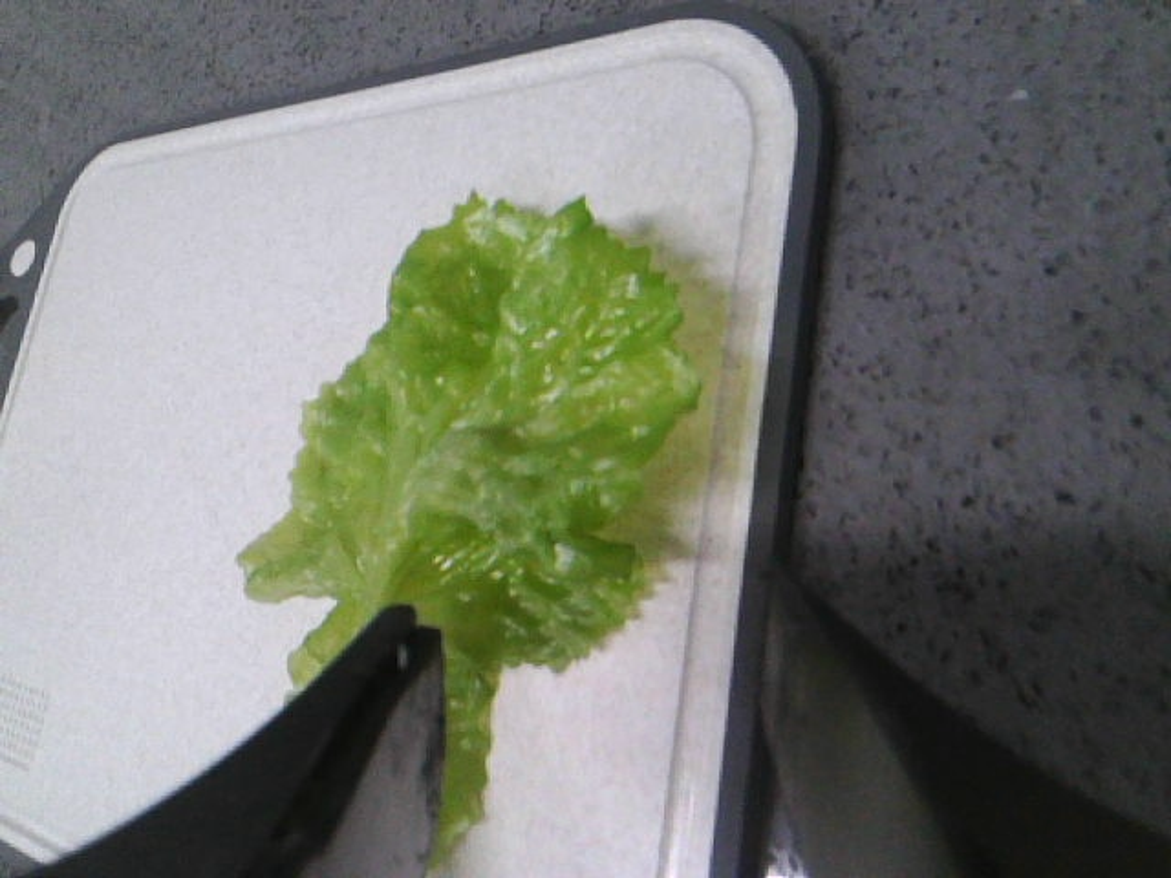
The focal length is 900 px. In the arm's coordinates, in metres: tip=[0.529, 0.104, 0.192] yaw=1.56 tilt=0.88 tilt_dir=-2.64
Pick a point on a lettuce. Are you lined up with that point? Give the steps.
Lettuce: pixel (469, 461)
Going straight down, the gripper lands at: (792, 698)
Error right in the picture ≈ -0.051 m
Error up in the picture ≈ 0.047 m
Picture right, in the arm's axes = (cos(yaw), sin(yaw)) = (cos(1.56), sin(1.56)) = (0.011, 1.000)
Picture up, in the arm's axes = (-sin(yaw), cos(yaw)) = (-1.000, 0.011)
Move = error right · picture right + error up · picture up = -0.051 · (0.011, 1.000) + 0.047 · (-1.000, 0.011) = (-0.048, -0.050) m
New position = tip + move = (0.529, 0.104) + (-0.048, -0.050) = (0.481, 0.054) m
Length of the move = √((-0.048)² + (-0.050)²) = 0.069 m
Lined up (within 0.02 m)? 0.069 ≥ 0.02, so no
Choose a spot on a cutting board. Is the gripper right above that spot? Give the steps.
Cutting board: pixel (202, 282)
Going straight down, the gripper lands at: (792, 698)
Error right in the picture ≈ -0.180 m
Error up in the picture ≈ 0.139 m
Picture right, in the arm's axes = (cos(yaw), sin(yaw)) = (cos(1.56), sin(1.56)) = (0.011, 1.000)
Picture up, in the arm's axes = (-sin(yaw), cos(yaw)) = (-1.000, 0.011)
Move = error right · picture right + error up · picture up = -0.180 · (0.011, 1.000) + 0.139 · (-1.000, 0.011) = (-0.141, -0.178) m
New position = tip + move = (0.529, 0.104) + (-0.141, -0.178) = (0.388, -0.074) m
Length of the move = √((-0.141)² + (-0.178)²) = 0.227 m
Lined up (within 0.02 m)? 0.227 ≥ 0.02, so no
